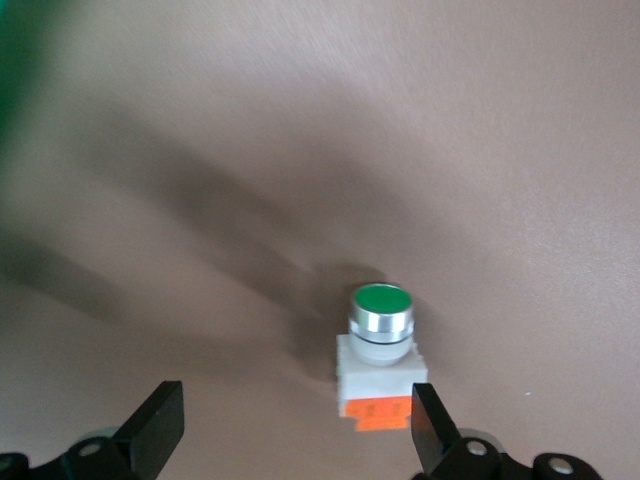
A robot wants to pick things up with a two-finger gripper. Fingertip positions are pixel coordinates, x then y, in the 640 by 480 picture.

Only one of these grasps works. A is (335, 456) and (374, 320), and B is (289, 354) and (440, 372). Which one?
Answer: B

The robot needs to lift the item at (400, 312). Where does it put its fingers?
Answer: [[313, 349], [437, 349]]

